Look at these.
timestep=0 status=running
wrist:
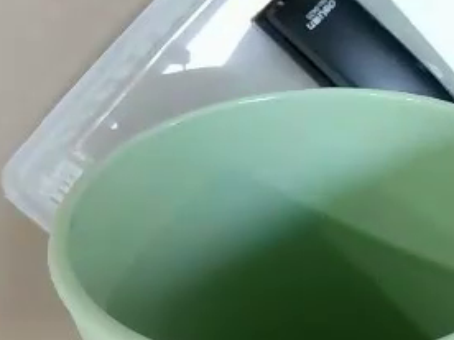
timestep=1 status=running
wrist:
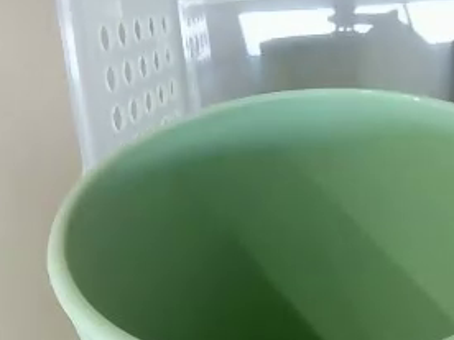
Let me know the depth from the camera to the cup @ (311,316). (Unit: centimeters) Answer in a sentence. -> Relative to the camera, the cup @ (311,316) sits at a depth of 14.8 cm.
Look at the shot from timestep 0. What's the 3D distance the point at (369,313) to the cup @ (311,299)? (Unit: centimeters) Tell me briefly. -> Straight-line distance, the point at (369,313) to the cup @ (311,299): 1.5 cm.
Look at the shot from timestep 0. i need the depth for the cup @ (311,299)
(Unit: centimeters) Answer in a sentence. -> The camera is separated from the cup @ (311,299) by 14.5 cm.
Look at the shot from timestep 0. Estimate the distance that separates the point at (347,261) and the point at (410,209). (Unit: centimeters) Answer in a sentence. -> A string stretched from the point at (347,261) to the point at (410,209) would measure 2.3 cm.
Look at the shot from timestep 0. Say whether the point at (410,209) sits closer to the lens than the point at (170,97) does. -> yep
